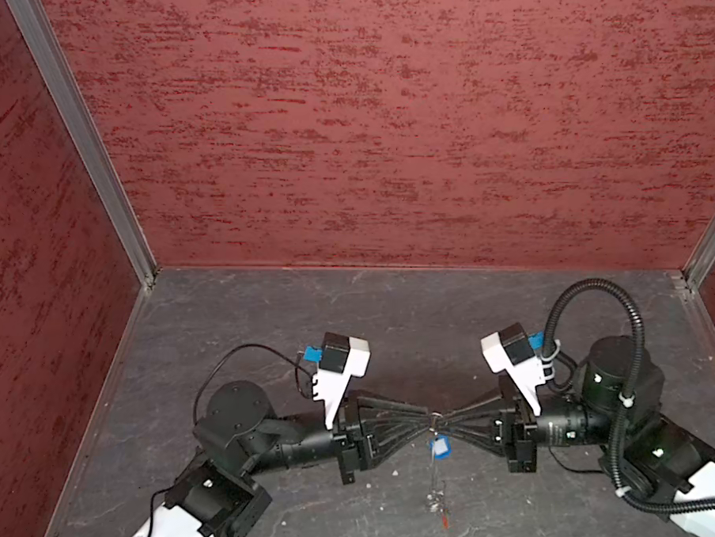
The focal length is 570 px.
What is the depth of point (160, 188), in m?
1.11
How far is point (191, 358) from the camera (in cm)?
108.6
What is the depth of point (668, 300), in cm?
120.4
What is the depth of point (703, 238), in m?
1.20
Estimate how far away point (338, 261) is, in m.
1.27
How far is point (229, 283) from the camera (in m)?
1.22
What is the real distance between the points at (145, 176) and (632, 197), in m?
0.94
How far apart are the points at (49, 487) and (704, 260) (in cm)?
133.3
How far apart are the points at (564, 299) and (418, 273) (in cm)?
72.3
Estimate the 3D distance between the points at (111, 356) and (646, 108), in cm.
110.0
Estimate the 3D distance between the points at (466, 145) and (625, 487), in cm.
68.0
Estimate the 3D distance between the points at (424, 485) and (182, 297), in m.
0.64
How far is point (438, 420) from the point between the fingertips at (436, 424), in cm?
0.8
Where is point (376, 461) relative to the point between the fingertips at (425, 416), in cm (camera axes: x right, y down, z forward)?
-5.2, 4.5, -1.8
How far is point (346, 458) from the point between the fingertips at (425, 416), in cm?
10.2
